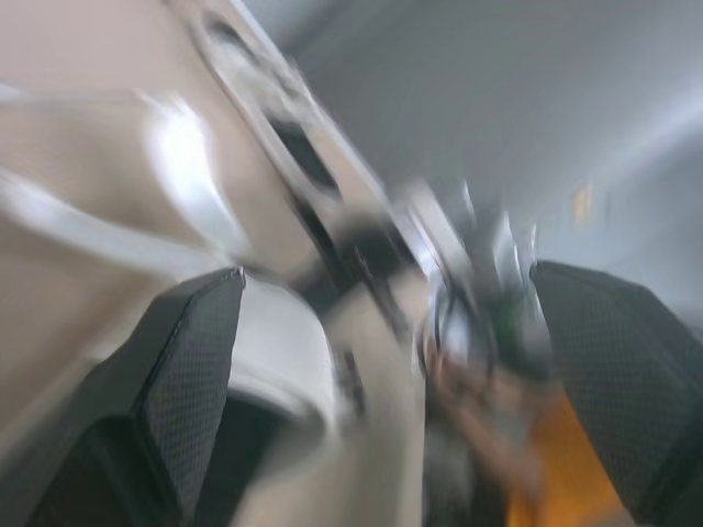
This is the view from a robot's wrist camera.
Operator: Work out how far the spot at x=637, y=453 is from the camera's viewpoint.
(A) 0.5 in
(B) 0.9 in
(C) 2.6 in
(D) 1.5 in
Robot: (C)
Operator: Work out how far the spot at x=221, y=362 is from the camera's viewpoint.
(A) 3.4 in
(B) 5.4 in
Robot: (A)
Operator: Work out how far the spot at x=196, y=419 is from the camera's viewpoint.
(A) 5.2 in
(B) 2.8 in
Robot: (B)
Operator: Work out how far the spot at x=227, y=75 is from the camera's viewpoint.
(A) 20.2 in
(B) 39.0 in
Robot: (A)
